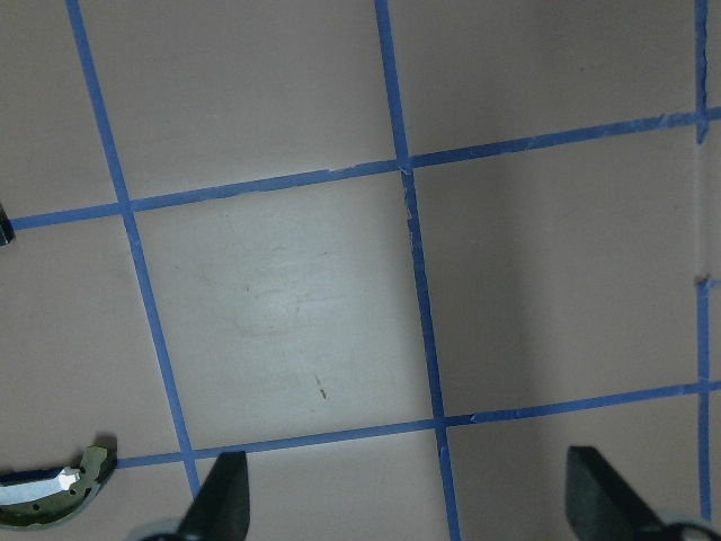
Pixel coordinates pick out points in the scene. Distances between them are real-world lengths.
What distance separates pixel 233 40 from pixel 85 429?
38.7 centimetres

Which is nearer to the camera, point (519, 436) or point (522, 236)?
point (522, 236)

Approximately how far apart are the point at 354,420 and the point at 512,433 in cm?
15.3

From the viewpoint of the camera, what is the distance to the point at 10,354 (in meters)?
0.49

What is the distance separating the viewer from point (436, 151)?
1.423 ft

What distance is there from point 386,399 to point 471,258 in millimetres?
156

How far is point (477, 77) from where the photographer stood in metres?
0.42

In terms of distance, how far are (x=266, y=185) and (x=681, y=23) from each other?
1.148 ft

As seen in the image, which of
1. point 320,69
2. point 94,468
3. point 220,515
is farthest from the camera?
point 94,468

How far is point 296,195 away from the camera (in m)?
0.45

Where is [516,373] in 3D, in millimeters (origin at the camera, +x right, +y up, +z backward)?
(136, -95, -490)

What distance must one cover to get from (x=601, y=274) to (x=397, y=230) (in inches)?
7.26

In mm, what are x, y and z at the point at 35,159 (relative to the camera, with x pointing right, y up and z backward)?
(-279, 93, -437)

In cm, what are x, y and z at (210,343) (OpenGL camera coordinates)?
(-14.7, -6.6, -48.3)

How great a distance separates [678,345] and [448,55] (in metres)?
0.33

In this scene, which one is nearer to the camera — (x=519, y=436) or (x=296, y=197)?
(x=296, y=197)

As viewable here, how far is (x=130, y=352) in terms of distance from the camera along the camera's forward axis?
1.595 ft

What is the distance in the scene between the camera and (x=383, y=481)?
1.719 ft

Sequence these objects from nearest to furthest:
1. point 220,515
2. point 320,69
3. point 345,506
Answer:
point 220,515, point 320,69, point 345,506

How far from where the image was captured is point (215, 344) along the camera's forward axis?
48.4 cm

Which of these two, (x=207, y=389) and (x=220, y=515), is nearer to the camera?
(x=220, y=515)

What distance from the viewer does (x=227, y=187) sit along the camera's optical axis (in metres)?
0.44

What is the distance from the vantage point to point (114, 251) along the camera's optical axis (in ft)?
1.51
